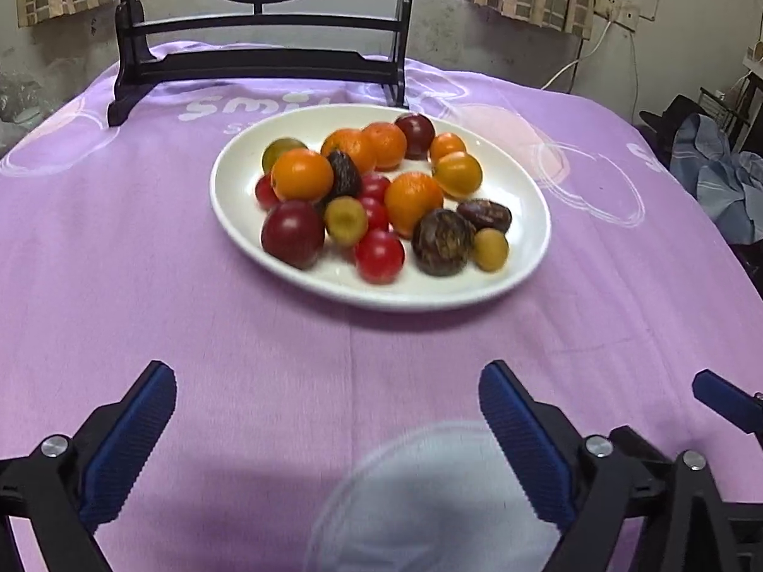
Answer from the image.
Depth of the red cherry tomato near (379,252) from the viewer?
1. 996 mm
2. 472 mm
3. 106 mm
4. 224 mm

4

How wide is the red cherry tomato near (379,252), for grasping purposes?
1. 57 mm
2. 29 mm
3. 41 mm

2

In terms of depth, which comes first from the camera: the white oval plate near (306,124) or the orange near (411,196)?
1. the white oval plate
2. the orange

2

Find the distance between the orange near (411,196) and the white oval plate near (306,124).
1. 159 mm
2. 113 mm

1

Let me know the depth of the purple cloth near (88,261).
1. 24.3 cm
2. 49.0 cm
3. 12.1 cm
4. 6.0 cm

1

